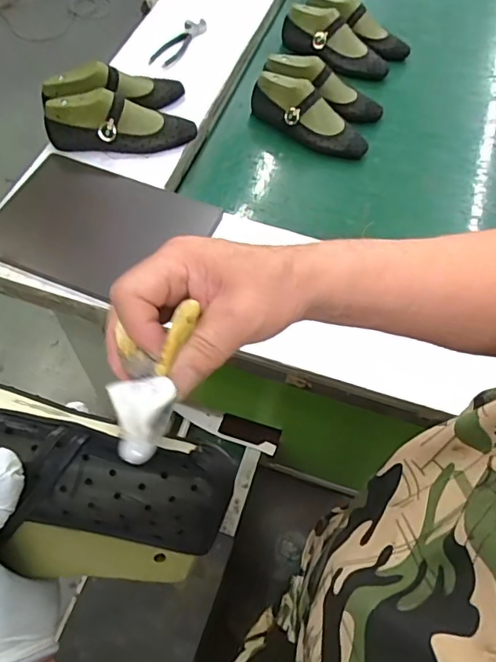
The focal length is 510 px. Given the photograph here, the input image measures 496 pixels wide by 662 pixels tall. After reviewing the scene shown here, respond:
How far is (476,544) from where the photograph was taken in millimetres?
215

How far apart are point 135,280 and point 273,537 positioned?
121.0 cm

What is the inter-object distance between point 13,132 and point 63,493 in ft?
7.803

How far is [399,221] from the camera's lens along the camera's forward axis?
0.950 m

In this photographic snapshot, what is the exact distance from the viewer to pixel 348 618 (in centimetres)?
24.2

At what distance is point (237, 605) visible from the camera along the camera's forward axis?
1.295 m

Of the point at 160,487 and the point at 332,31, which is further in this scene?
the point at 332,31

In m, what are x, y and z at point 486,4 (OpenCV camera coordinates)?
(0.607, -0.830, 1.315)

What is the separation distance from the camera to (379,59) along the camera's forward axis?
114.0 cm

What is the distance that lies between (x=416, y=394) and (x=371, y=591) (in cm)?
49.1

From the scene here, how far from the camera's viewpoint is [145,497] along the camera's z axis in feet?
0.920

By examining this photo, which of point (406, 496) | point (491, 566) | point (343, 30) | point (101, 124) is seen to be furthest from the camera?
point (343, 30)

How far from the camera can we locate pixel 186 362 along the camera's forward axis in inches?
11.14

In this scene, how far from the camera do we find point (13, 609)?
0.274m

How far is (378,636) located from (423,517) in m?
0.089

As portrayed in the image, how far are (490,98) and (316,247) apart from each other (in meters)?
1.019

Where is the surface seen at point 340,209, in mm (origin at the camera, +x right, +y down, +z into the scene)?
(170, -224, 944)

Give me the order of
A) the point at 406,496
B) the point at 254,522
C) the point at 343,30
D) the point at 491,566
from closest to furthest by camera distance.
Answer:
the point at 491,566 < the point at 406,496 < the point at 343,30 < the point at 254,522

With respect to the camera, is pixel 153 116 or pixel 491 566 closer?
pixel 491 566

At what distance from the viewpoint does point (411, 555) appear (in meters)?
0.268

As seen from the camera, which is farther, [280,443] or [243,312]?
[280,443]

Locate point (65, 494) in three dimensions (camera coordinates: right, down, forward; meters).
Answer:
(-0.101, 0.091, 0.278)

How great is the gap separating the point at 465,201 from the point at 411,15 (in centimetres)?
59.5
